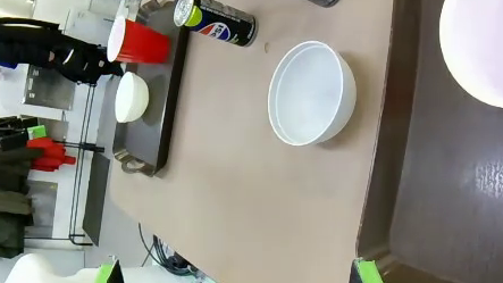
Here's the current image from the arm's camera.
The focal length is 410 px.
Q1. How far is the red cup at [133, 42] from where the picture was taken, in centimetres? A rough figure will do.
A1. Around 76 cm.

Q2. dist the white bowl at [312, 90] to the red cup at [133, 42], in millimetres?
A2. Around 430 mm.

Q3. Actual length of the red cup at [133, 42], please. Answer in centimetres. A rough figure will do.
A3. Around 12 cm.

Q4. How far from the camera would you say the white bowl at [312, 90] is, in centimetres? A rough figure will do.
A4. Around 47 cm.

